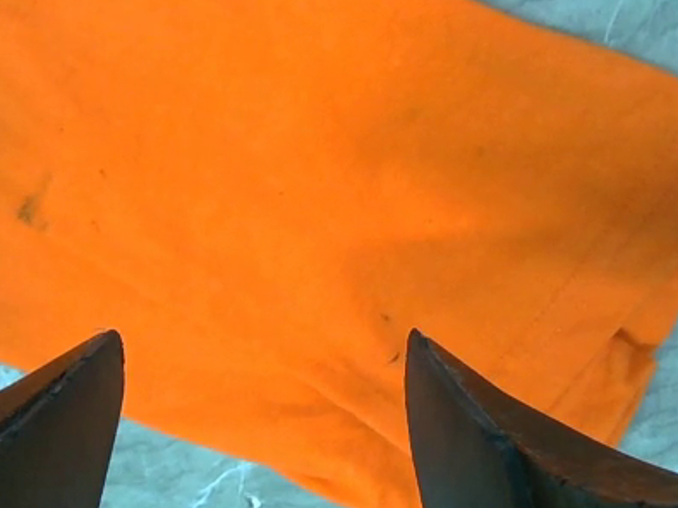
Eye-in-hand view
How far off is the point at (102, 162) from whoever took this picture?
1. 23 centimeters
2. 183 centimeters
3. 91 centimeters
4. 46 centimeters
1
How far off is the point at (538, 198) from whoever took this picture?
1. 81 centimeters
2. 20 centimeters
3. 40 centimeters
2
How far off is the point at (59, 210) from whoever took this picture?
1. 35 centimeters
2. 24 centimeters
2
